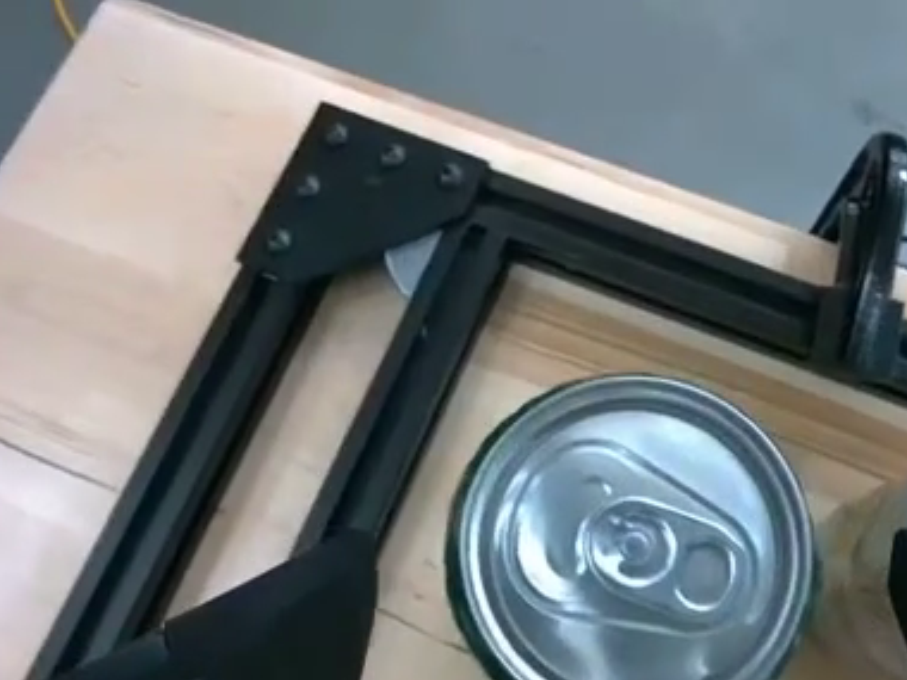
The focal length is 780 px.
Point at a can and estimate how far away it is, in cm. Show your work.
Location: (631, 571)
Edges: (447, 560), (812, 560)
Apparent span = 812 - 447 = 365 px
Real span: about 6.3 cm
Depth = focal length * real span / apparent span = 780 * 6.3 / 365 = 13.5 cm
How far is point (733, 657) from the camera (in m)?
0.128
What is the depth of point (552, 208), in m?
0.249
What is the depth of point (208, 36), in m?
0.291
